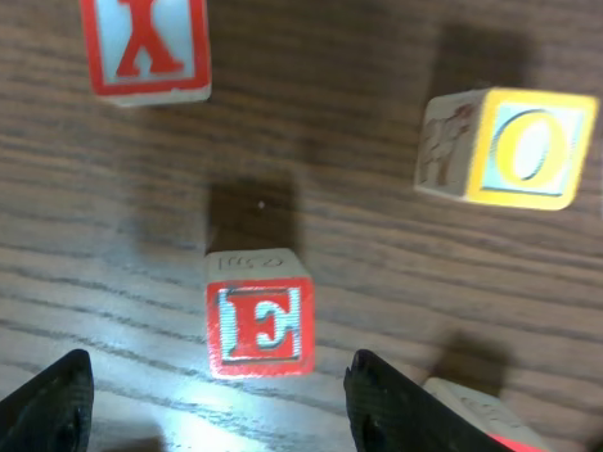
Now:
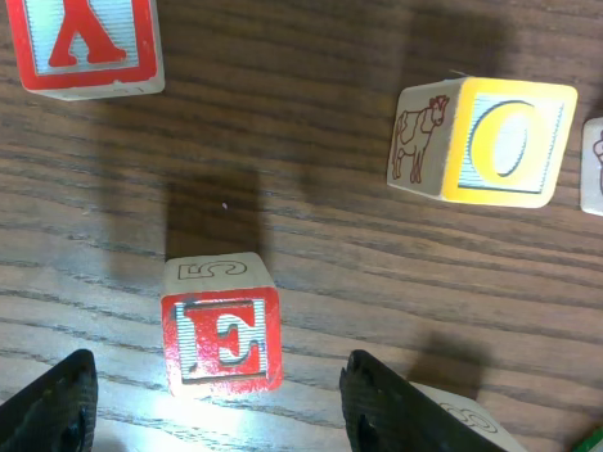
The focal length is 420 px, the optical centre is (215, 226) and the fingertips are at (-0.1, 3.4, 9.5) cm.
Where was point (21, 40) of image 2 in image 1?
[93, 53]
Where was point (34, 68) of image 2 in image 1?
[103, 77]
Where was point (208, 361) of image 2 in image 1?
[247, 344]
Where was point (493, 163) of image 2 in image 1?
[515, 168]
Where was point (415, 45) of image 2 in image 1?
[443, 59]
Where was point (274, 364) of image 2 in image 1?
[307, 349]
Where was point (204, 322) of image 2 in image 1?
[244, 308]
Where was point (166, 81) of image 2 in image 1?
[212, 90]
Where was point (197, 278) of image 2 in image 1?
[237, 268]
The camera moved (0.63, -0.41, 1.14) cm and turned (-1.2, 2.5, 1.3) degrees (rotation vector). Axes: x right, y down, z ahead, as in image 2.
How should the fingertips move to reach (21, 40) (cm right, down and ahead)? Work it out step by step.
In image 1: (93, 53)
Lens distortion: small
Without the rotation = (93, 53) rotated by (1.2, -2.5, -1.3) degrees = (68, 43)
Shift in x = 68 − 21 = 47 px
Pixels from centre = 68 − 215 = -147 px
Depth = (focal length × move right − pixels from centre × move ahead) ÷ shift = (420 × 0.63 − (-147) × 1.14) ÷ 47 = (264.6 − (-167.58)) ÷ 47 = 432.18 ÷ 47 = 9.2 cm
Right of the camera = (x − centre x) × depth ÷ focal length = (21 − 215) × 9.2 ÷ 420 = -4.2 cm
Down from the camera = (y − centre y) × depth ÷ focal length = (40 − 226) × 9.2 ÷ 420 = -4.1 cm
Offset = (right, down, depth) − fingertips = (-4.2, -4.1, 9.2) − (-0.1, 3.4, 9.5) = (-4.1, -7.5, -0.3) cm
Would the fingertips close on that exact spot? no
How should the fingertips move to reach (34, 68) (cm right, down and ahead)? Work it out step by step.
In image 1: (103, 77)
Lens distortion: small
Without the rotation = (103, 77) rotated by (1.2, -2.5, -1.3) degrees = (79, 68)
Shift in x = 79 − 34 = 45 px
Pixels from centre = 79 − 215 = -136 px
Depth = (focal length × move right − pixels from centre × move ahead) ÷ shift = (420 × 0.63 − (-136) × 1.14) ÷ 45 = (264.6 − (-155.04)) ÷ 45 = 419.64 ÷ 45 = 9.3 cm
Right of the camera = (x − centre x) × depth ÷ focal length = (34 − 215) × 9.3 ÷ 420 = -4.0 cm
Down from the camera = (y − centre y) × depth ÷ focal length = (68 − 226) × 9.3 ÷ 420 = -3.5 cm
Offset = (right, down, depth) − fingertips = (-4.0, -3.5, 9.3) − (-0.1, 3.4, 9.5) = (-3.9, -6.9, -0.2) cm
Would the fingertips close on that exact spot? no
